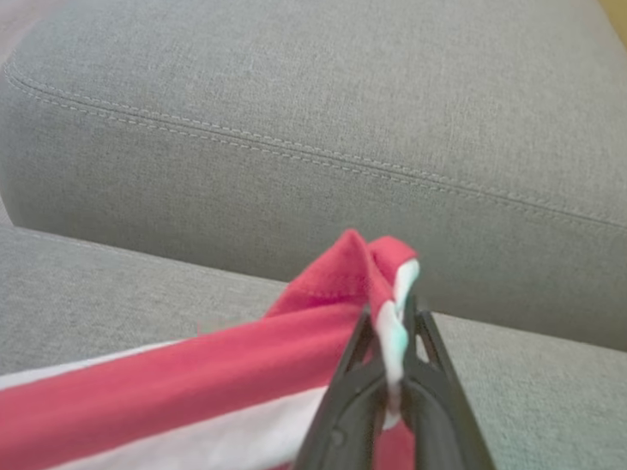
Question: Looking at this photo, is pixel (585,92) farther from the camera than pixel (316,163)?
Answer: Yep

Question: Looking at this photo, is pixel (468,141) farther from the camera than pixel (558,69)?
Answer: Nope

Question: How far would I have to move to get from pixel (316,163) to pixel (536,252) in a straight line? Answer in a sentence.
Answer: In the real scene, pixel (316,163) and pixel (536,252) are separated by 16.1 cm, point to point.

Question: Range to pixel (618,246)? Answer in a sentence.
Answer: Pixel (618,246) lies at roughly 26.7 cm from the camera.

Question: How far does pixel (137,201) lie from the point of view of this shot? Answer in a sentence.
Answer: Seen from the camera, pixel (137,201) lies at a depth of 31.0 cm.

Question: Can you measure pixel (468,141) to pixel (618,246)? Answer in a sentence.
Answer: As the crow flies, pixel (468,141) to pixel (618,246) is 13.1 cm.

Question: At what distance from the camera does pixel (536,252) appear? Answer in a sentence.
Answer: The camera is separated from pixel (536,252) by 27.2 cm.

